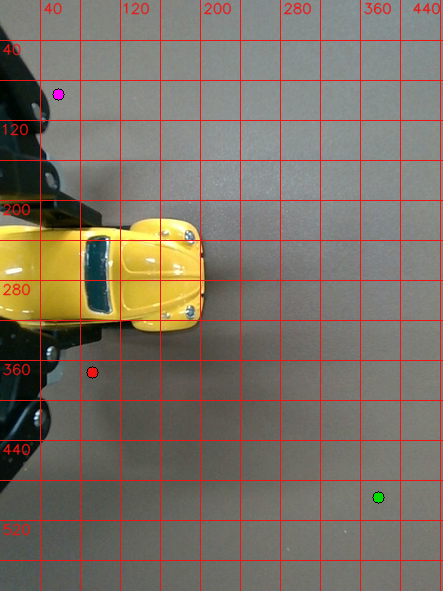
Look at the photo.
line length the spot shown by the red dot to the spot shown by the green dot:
144 mm
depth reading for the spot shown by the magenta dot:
165 mm
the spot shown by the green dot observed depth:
162 mm
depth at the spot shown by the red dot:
168 mm
